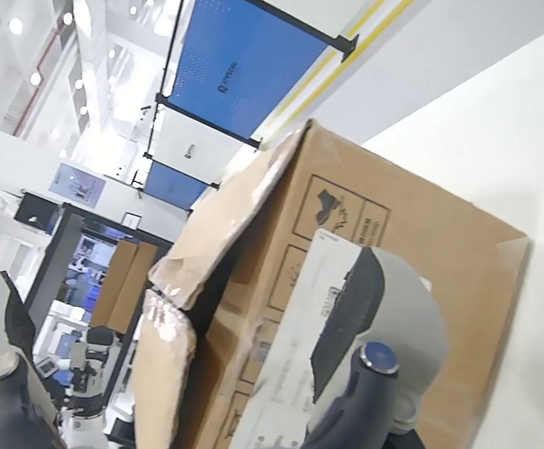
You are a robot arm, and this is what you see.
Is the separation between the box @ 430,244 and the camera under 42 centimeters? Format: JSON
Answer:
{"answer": true}
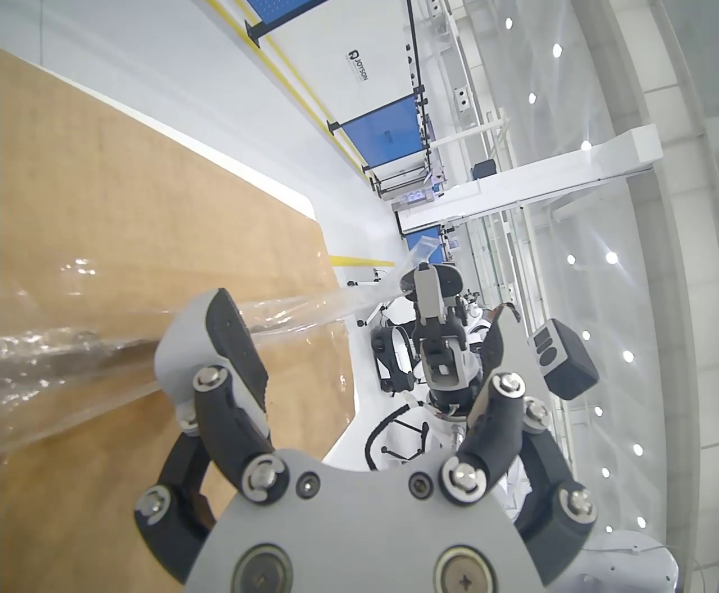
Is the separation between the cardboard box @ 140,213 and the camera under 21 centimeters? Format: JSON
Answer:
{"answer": true}
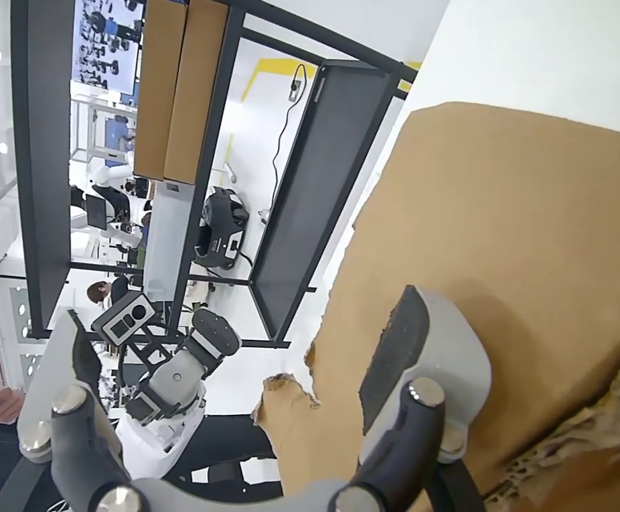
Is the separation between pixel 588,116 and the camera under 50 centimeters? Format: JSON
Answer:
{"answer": true}
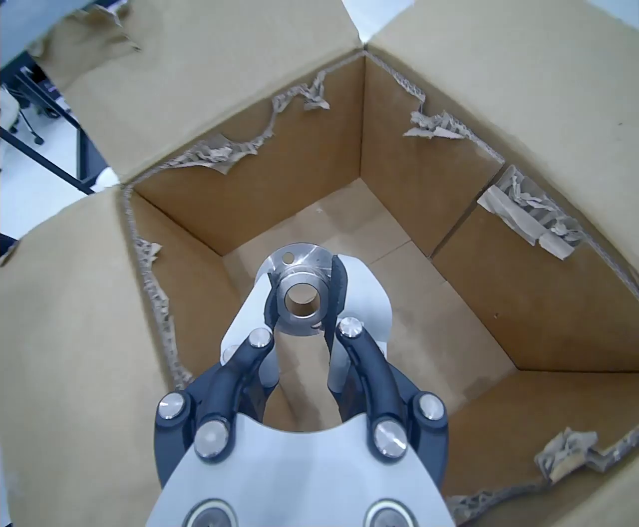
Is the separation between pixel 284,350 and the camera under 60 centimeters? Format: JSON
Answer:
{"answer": true}
